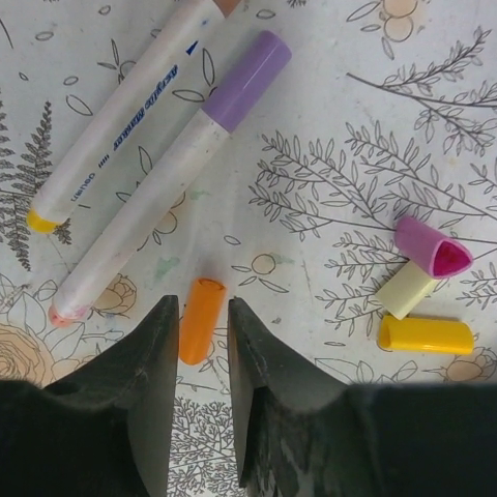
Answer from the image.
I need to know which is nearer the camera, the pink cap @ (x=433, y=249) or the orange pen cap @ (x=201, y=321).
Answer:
pink cap
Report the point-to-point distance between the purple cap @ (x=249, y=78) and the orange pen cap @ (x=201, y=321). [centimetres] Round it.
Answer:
8
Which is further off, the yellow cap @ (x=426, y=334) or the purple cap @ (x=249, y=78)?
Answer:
yellow cap
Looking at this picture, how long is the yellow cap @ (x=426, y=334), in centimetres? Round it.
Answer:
3
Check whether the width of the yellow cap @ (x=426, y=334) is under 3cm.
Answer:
yep
